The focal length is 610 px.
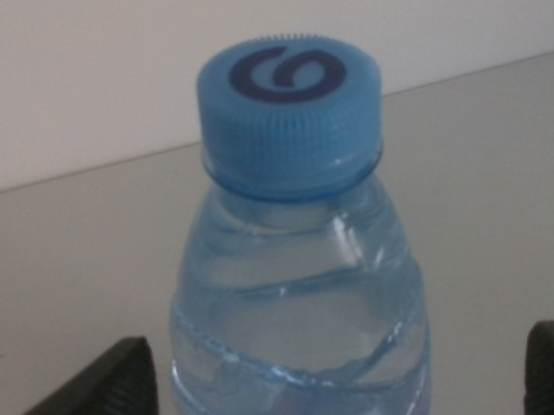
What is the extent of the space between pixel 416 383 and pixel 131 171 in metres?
0.20

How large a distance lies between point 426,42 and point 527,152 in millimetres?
103

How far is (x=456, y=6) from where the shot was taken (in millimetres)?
393

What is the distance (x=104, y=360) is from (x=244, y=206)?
0.23 metres

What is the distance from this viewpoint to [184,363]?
0.848 ft

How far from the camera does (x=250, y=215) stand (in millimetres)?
331

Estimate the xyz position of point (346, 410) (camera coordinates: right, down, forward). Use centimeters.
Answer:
(2.7, 8.0, 23.6)

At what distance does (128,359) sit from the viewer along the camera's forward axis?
0.345 feet

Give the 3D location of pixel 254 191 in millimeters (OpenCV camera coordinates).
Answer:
(-12, -9, 348)

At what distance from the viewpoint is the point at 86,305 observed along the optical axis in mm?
284

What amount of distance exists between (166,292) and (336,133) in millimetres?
143

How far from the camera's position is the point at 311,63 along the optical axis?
37.8cm

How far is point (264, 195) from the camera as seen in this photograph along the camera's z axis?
1.133 feet

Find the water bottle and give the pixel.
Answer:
(299,340)

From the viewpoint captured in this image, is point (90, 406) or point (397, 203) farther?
point (397, 203)

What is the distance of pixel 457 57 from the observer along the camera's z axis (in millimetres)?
421

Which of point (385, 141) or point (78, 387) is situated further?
point (385, 141)

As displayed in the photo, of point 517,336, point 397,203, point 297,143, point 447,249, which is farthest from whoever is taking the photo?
point 297,143
